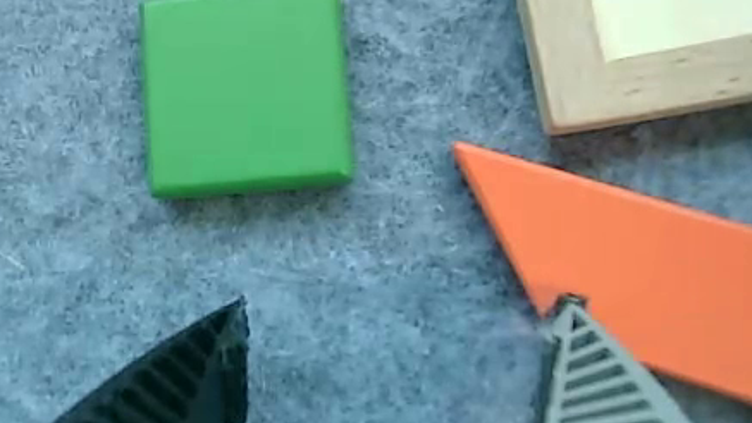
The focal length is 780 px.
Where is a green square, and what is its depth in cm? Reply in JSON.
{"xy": [245, 86], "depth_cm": 12.9}
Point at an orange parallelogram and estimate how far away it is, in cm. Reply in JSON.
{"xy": [654, 281], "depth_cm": 11.7}
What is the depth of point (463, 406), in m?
0.13
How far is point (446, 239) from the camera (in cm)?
13.1
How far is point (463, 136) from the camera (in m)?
0.13
